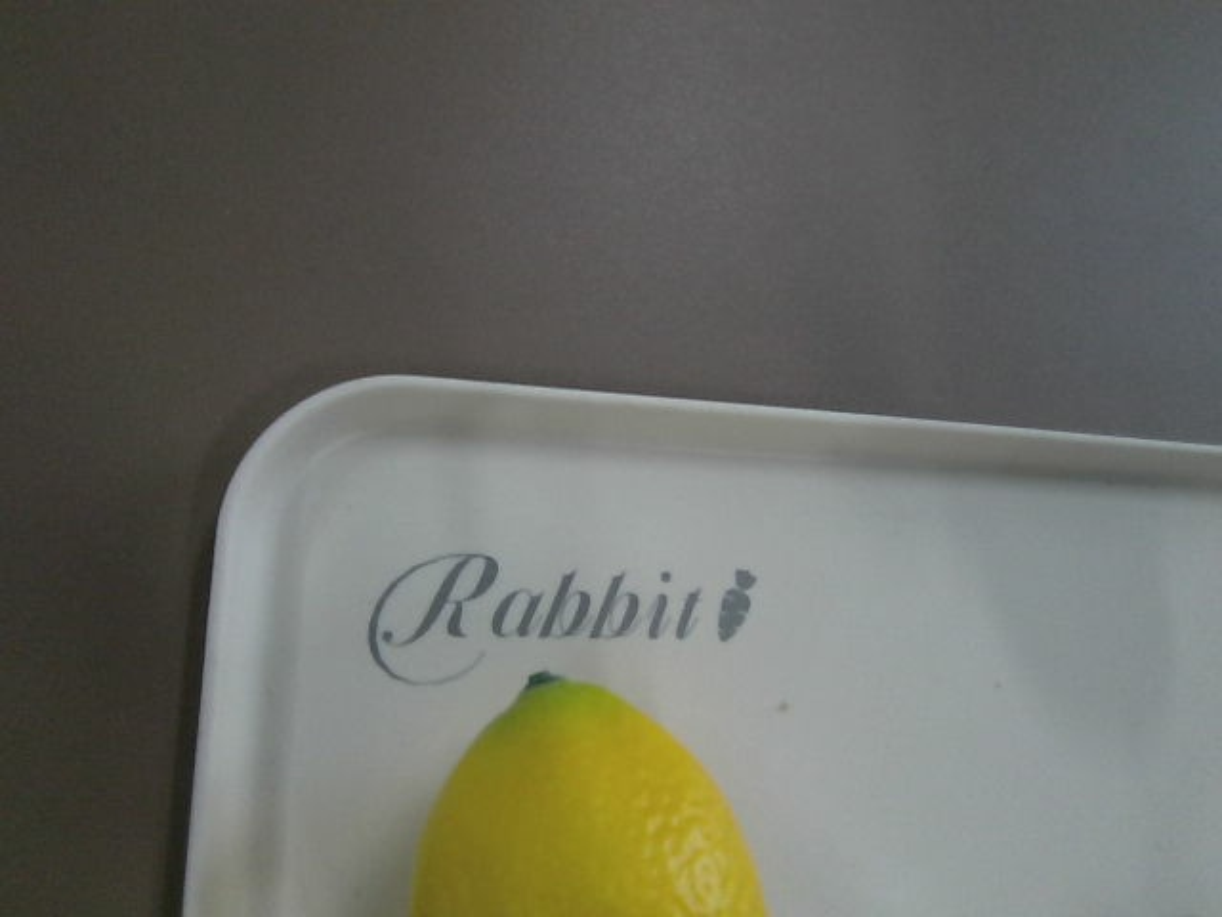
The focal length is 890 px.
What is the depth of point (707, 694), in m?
0.203
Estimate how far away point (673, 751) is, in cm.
15.2
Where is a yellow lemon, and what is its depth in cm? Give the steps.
Position in the image: (575, 812)
Endpoints: (442, 794), (722, 794)
Size in the image = 722 − 442 = 280 px
Physical size ≈ 4.8 cm
Distance from the camera = focal length × physical size / size in the image = 890 × 4.8 / 280 = 15.3 cm
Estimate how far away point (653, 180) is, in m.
0.226
